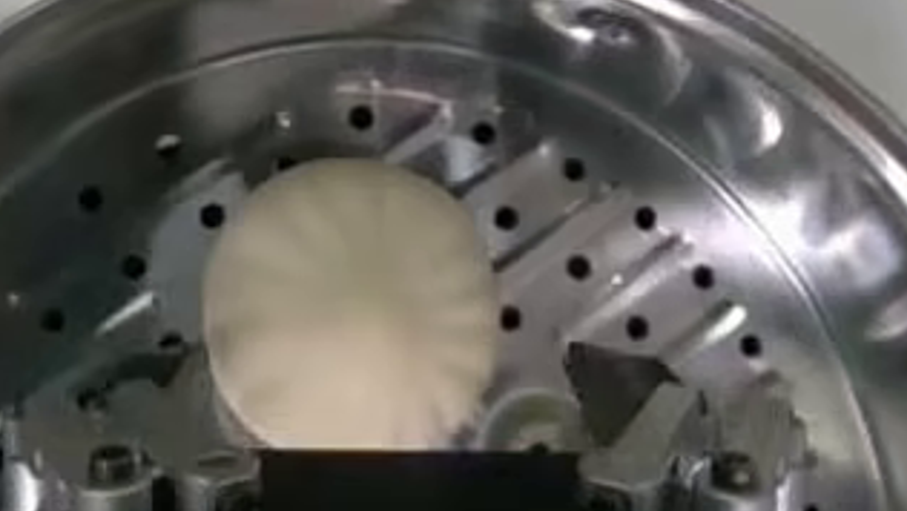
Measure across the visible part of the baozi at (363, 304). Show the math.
Real size ≈ 7.0 cm
Opposite edges: (202, 304), (497, 304)
Size in pixels = 497 − 202 = 295 px
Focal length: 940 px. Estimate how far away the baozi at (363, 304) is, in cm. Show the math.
Depth = focal length × real size ÷ size in pixels = 940 × 7.0 ÷ 295 = 22.3 cm
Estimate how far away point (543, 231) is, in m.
0.264
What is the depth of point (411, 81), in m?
0.270
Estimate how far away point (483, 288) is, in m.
0.225
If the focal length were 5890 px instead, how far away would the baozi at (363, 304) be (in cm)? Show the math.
Depth = focal length × real size ÷ size in pixels = 5890 × 7.0 ÷ 295 = 139.8 cm
